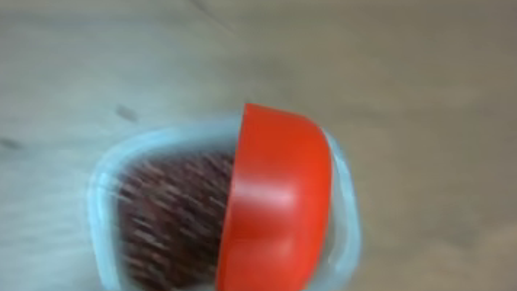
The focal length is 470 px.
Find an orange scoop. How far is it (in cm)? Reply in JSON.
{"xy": [282, 169], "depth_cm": 12.6}
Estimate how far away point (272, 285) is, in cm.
13.1
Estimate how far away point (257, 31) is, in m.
0.369
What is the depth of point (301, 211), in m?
0.126
